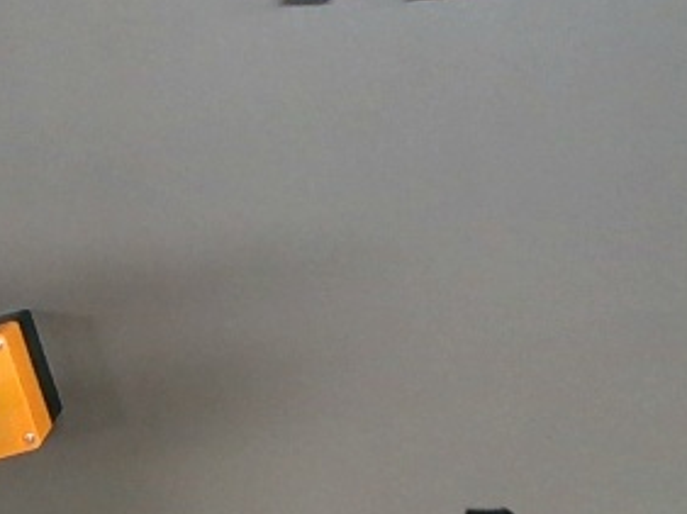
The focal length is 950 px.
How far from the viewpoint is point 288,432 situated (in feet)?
2.18

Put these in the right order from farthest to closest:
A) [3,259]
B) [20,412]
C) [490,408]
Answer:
1. [490,408]
2. [3,259]
3. [20,412]

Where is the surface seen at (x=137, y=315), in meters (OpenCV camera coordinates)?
(-0.142, 0.040, 0.641)

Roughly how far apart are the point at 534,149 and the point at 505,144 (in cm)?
2.0

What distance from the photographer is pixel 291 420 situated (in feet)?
2.17

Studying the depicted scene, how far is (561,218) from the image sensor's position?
0.65m

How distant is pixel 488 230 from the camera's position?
0.64m

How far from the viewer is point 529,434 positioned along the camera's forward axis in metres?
0.68

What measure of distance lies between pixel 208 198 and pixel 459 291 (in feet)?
0.59

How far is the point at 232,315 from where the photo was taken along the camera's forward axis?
0.65 meters

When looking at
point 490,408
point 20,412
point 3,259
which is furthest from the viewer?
point 490,408

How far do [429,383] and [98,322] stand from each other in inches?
9.10

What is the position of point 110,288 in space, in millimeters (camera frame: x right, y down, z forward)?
(-160, 21, 636)

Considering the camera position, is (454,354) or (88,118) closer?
(88,118)

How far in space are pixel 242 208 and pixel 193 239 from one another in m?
0.04

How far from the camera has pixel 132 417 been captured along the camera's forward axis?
2.150ft

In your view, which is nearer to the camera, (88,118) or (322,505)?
(88,118)

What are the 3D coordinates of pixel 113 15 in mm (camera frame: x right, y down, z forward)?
(-151, -158, 599)

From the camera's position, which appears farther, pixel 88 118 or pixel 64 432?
pixel 64 432

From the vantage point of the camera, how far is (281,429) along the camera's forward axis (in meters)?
0.66

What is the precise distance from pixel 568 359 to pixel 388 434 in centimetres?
13.3

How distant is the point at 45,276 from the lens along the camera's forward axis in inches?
24.84

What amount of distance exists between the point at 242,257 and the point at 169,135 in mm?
96
